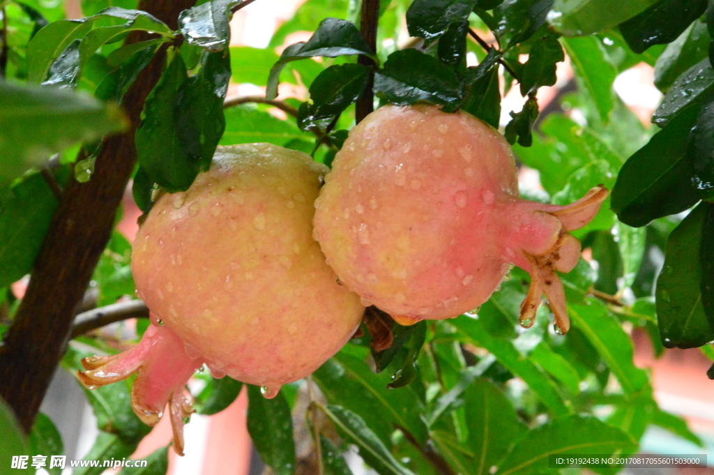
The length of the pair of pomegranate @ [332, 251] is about 184 millimetres.
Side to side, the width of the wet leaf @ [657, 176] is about 30 millimetres.
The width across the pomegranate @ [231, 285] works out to 81 millimetres.
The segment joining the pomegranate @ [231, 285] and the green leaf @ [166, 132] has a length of 58 millimetres.
